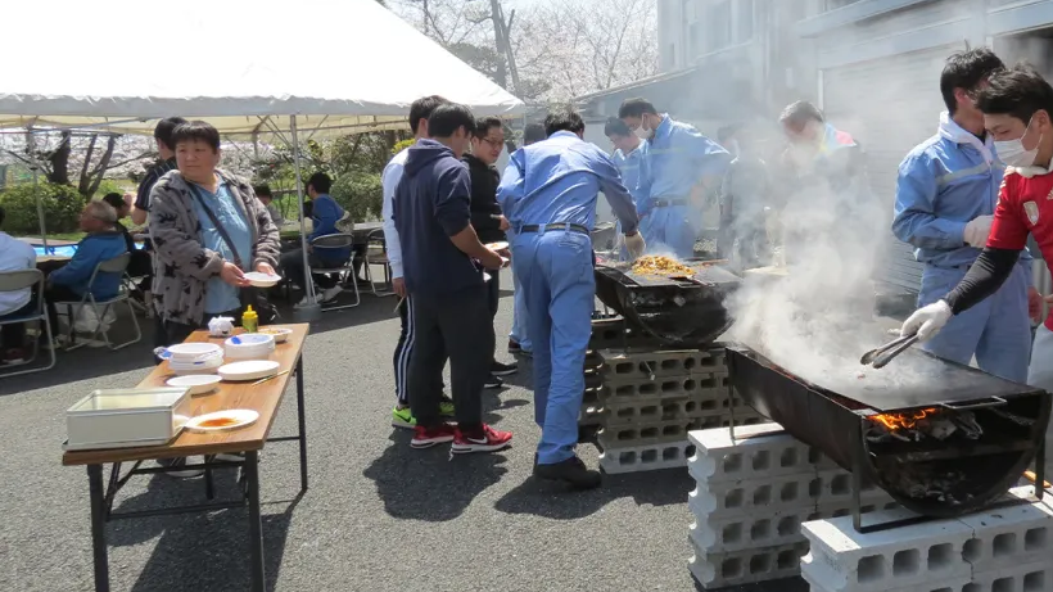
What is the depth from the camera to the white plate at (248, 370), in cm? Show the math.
Opposite edges: (217, 372), (279, 366)
Real size parallel to the image plane ~ 25.0 cm
Apparent size = sqrt((279 - 217)**2 + (372 - 366)**2) = 62 px
Focal length ~ 780 px
Depth = focal length * real size / apparent size = 780 * 25.0 / 62 = 314.5 cm
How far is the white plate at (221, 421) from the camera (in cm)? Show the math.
Opposite edges: (183, 425), (259, 416)
Real size parallel to the image plane ~ 25.6 cm
Apparent size = sqrt((259 - 183)**2 + (425 - 416)**2) = 77 px
Depth = focal length * real size / apparent size = 780 * 25.6 / 77 = 259.3 cm
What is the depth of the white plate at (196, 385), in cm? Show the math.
Opposite edges: (166, 384), (219, 382)
Real size parallel to the image plane ~ 20.4 cm
Apparent size = sqrt((219 - 166)**2 + (384 - 382)**2) = 53 px
Depth = focal length * real size / apparent size = 780 * 20.4 / 53 = 300.2 cm
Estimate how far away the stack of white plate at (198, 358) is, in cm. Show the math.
Opposite edges: (166, 359), (223, 356)
Real size parallel to the image plane ~ 23.0 cm
Apparent size = sqrt((223 - 166)**2 + (359 - 356)**2) = 57 px
Depth = focal length * real size / apparent size = 780 * 23.0 / 57 = 314.7 cm
